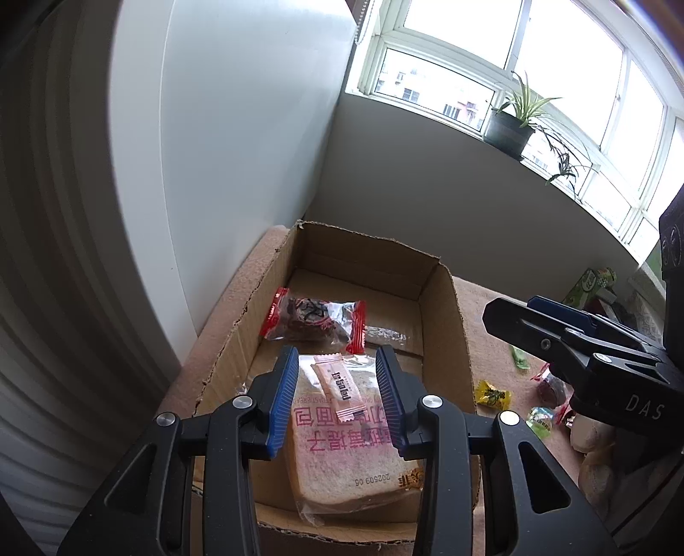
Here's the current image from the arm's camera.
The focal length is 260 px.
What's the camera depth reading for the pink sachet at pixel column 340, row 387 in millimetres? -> 157
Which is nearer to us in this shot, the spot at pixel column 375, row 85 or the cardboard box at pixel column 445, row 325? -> cardboard box at pixel column 445, row 325
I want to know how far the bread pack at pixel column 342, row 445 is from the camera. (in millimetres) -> 134
